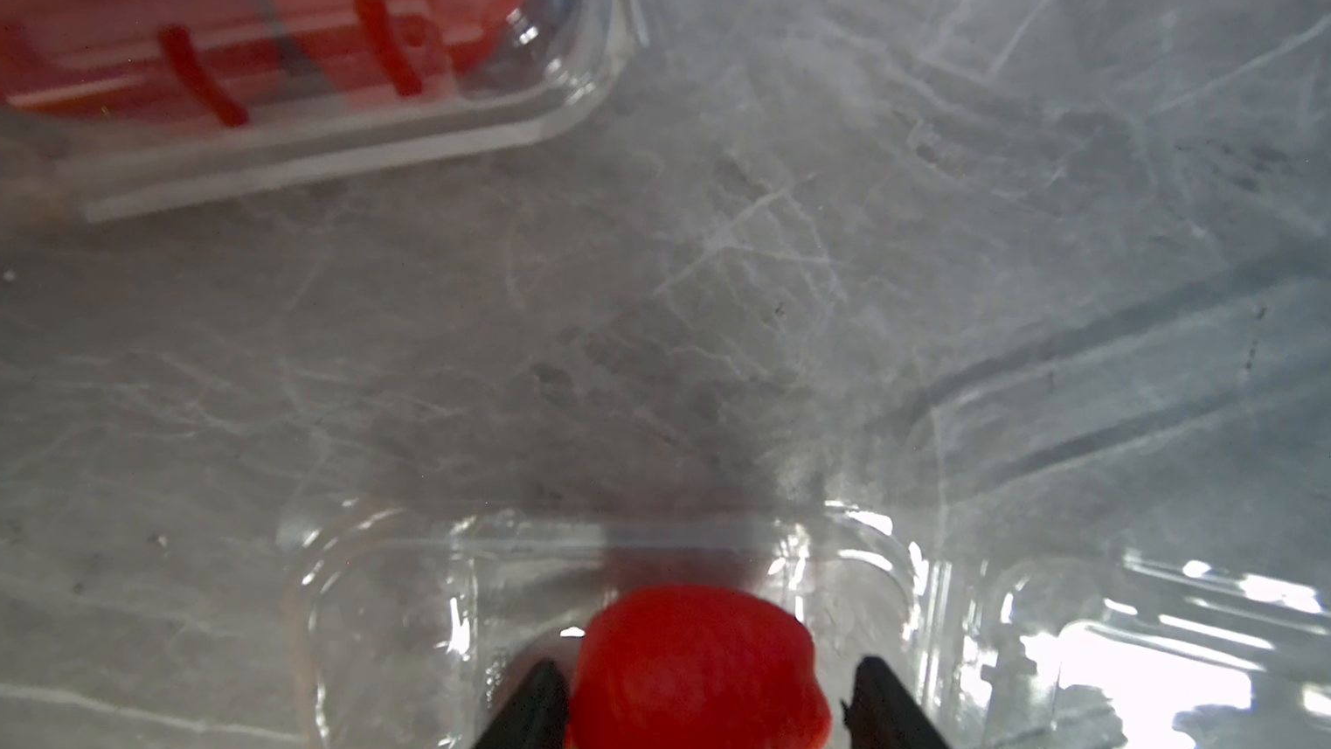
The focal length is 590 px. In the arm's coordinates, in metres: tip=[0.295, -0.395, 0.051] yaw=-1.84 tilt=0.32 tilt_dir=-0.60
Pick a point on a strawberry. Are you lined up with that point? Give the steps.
Strawberry: at (701, 715)
Spot straight below the gripper: (714, 691)
Offset right in the picture ≈ -0.003 m
Offset up in the picture ≈ 0.002 m
Picture right, in the arm's axes = (cos(yaw), sin(yaw)) = (cos(-1.84), sin(-1.84)) = (-0.266, -0.964)
Picture up, in the arm's axes = (-sin(yaw), cos(yaw)) = (0.964, -0.266)
Move = offset right × picture right + offset up × picture up = -0.003 × (-0.266, -0.964) + 0.002 × (0.964, -0.266) = (0.003, 0.002) m
Target = tip + move = (0.295, -0.395) + (0.003, 0.002) = (0.298, -0.393) m
Distance to move = √(0.003² + 0.002²) = 0.004 m
Lined up (within 0.02 m)? 0.004 < 0.02, so yes
